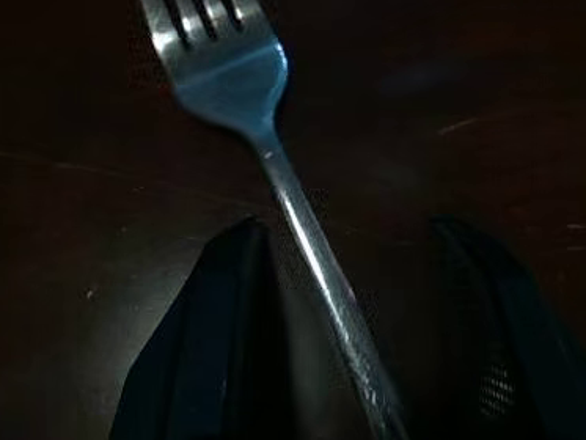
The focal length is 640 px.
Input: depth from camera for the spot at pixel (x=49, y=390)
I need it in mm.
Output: Around 104 mm
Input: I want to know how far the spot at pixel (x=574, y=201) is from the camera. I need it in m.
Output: Around 0.114 m
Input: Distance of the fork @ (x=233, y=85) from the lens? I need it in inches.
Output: Around 4.7 in
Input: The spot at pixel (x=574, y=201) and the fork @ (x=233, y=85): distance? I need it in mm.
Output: Around 65 mm
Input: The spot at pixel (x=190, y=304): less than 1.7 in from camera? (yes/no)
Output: No
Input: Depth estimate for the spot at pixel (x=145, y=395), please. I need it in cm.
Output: Around 7.2 cm
